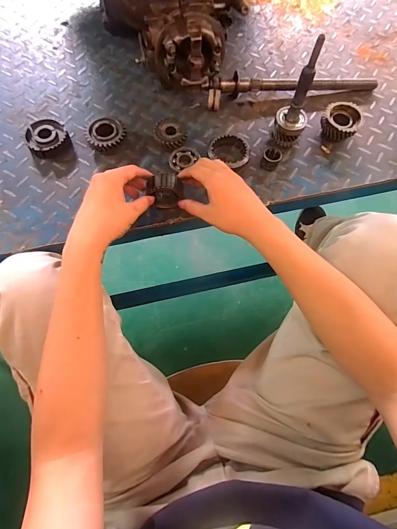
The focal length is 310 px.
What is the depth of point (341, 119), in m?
0.533
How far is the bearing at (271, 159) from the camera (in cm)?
52.9
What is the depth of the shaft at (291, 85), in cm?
57.5
